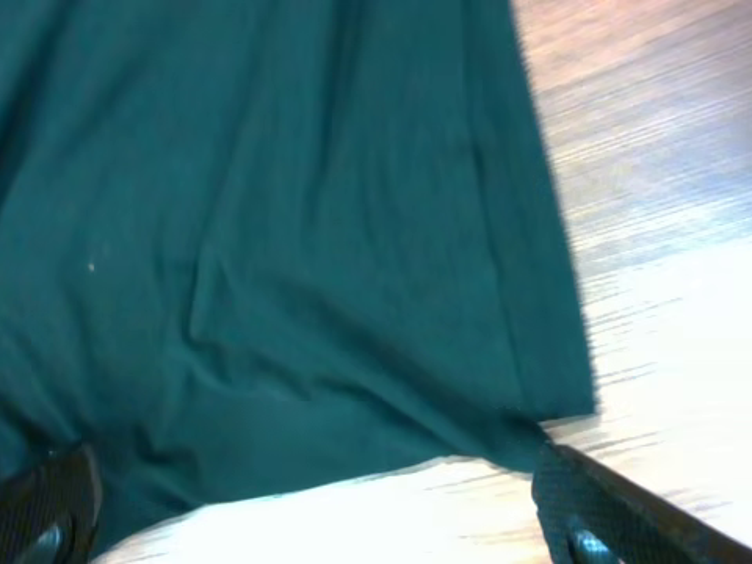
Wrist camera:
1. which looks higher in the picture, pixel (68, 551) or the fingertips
In the picture, the fingertips appear higher than pixel (68, 551).
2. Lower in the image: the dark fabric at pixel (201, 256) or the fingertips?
In the image, the fingertips appear lower than the dark fabric at pixel (201, 256).
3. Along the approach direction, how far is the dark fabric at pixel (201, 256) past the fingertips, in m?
0.235 meters in the pointing direction.
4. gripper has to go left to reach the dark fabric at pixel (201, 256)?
Yes
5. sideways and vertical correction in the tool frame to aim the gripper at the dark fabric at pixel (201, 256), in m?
Shift 0.083 meters to the left and 0.052 meters down.
